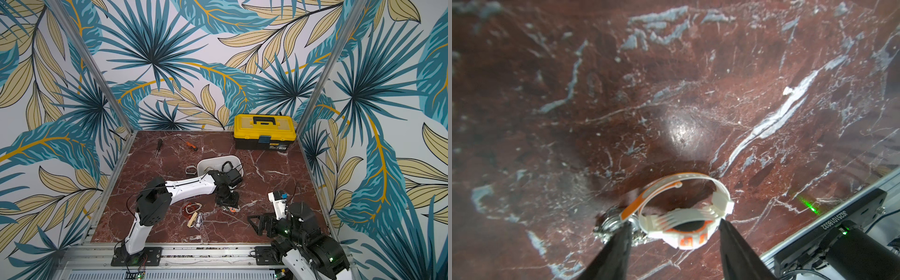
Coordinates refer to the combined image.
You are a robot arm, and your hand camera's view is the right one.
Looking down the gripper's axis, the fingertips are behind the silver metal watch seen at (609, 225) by 0.8 centimeters.
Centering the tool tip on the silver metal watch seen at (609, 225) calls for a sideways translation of 4.5 centimeters left.
